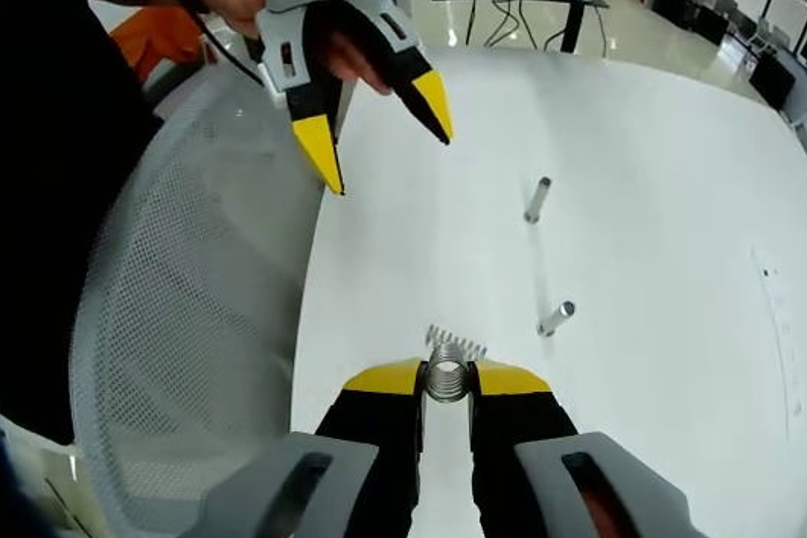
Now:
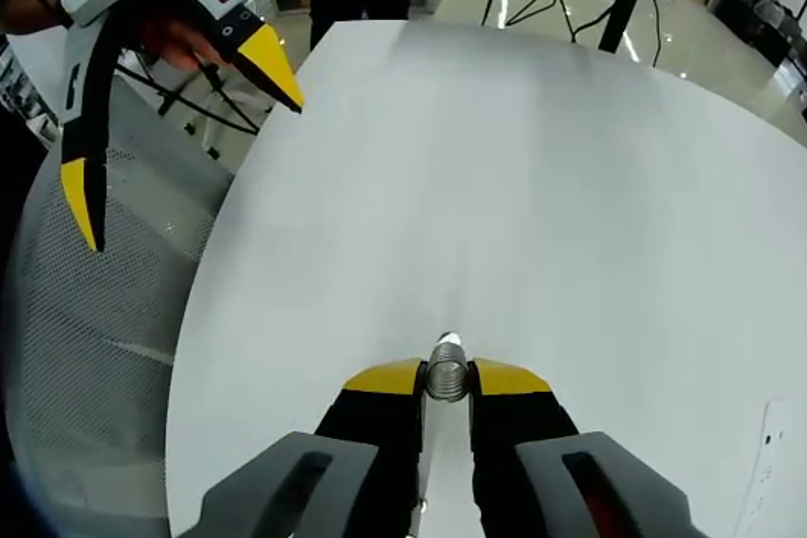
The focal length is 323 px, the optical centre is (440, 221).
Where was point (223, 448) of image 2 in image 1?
[372, 345]
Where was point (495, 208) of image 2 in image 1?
[530, 144]
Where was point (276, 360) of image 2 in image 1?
[415, 251]
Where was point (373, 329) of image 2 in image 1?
[482, 215]
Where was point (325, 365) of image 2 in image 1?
[455, 243]
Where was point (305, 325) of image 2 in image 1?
[432, 223]
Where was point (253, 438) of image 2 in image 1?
[404, 319]
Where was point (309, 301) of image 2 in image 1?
[431, 208]
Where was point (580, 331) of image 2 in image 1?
[603, 200]
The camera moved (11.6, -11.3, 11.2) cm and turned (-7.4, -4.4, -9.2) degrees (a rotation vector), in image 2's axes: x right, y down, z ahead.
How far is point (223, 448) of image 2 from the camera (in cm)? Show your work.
Same point in image 1: (372, 345)
Lens distortion: too large to triangulate
Depth ≈ 15.8 cm
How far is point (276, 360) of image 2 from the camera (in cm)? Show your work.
Same point in image 1: (415, 251)
Lens distortion: too large to triangulate
Depth ≈ 19.5 cm
